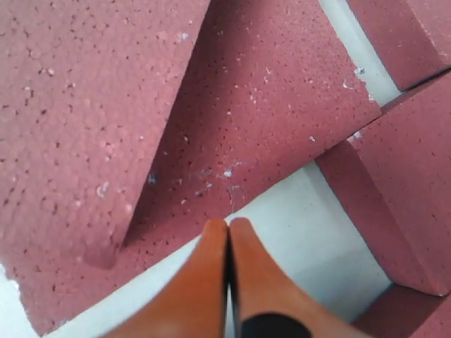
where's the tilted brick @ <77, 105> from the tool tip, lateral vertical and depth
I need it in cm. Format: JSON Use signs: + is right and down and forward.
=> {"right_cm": -6.1, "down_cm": -4.0, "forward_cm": 3.8}
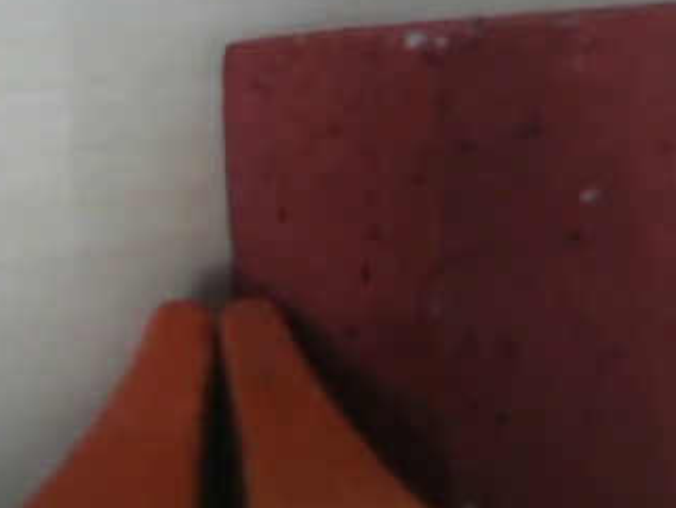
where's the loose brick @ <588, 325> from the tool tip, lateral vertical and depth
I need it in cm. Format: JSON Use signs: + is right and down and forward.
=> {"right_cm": 3.2, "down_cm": -2.2, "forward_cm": -2.2}
